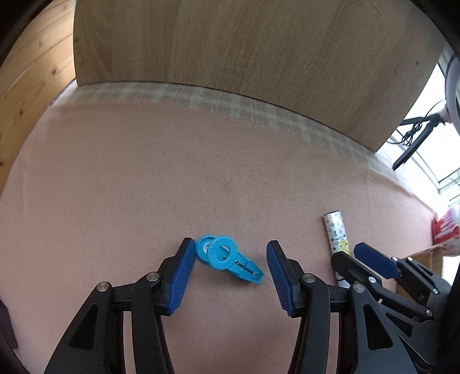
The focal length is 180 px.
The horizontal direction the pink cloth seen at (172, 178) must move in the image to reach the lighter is right.
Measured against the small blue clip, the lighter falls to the right in the image.
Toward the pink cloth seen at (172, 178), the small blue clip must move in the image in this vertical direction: up.
